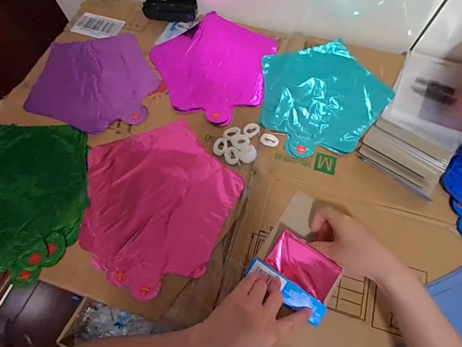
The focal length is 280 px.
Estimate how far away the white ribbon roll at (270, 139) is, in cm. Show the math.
Opposite edges: (260, 140), (278, 140)
True span ≈ 3.1 cm
Span in pixels = 278 - 260 = 18 px
Distance from the camera = focal length · true span / span in pixels = 280 · 3.1 / 18 = 48.2 cm
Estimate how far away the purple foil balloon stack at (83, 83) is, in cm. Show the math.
Opposite edges: (35, 83), (160, 83)
True span ≈ 23.1 cm
Span in pixels = 160 - 35 = 125 px
Distance from the camera = focal length · true span / span in pixels = 280 · 23.1 / 125 = 51.7 cm
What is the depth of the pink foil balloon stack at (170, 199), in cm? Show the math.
Opposite edges: (154, 129), (153, 297)
True span ≈ 26.0 cm
Span in pixels = √((154 - 153)² + (297 - 129)²) = 168 px
Distance from the camera = focal length · true span / span in pixels = 280 · 26.0 / 168 = 43.3 cm
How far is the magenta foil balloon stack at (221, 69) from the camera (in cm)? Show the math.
Opposite edges: (171, 105), (275, 40)
True span ≈ 23.7 cm
Span in pixels = √((275 - 171)² + (105 - 40)²) = 123 px
Distance from the camera = focal length · true span / span in pixels = 280 · 23.7 / 123 = 54.0 cm
